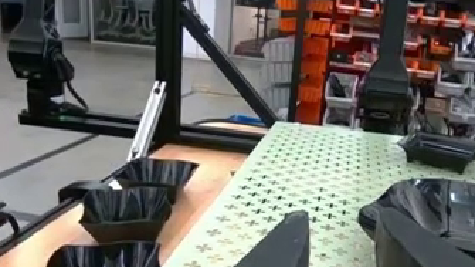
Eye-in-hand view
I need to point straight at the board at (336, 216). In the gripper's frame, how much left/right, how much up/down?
1.3 cm right, then 7.5 cm down
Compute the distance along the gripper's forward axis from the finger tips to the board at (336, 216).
13.8 cm
